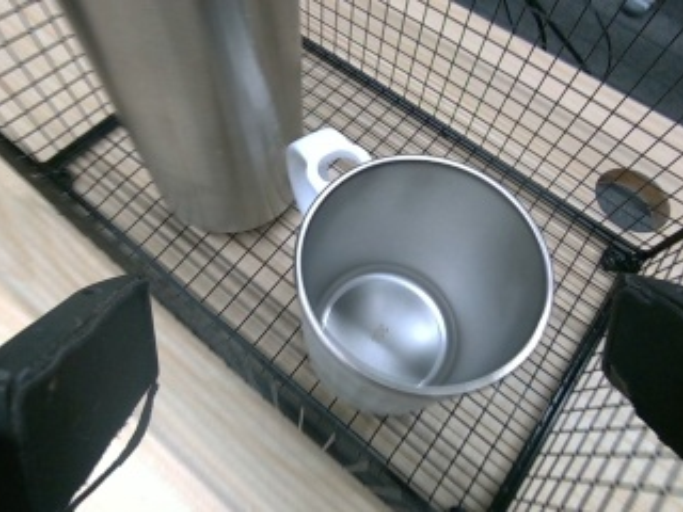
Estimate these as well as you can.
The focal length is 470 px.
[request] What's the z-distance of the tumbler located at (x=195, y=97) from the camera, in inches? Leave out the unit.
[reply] 6.7
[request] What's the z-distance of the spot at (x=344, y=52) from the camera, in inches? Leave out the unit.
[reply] 13.9
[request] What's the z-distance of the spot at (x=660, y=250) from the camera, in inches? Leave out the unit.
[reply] 10.7
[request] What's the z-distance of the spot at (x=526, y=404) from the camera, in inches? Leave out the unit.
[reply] 9.8
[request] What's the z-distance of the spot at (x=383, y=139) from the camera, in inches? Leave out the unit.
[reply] 12.4
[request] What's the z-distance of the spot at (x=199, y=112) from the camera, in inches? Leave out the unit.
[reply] 6.9
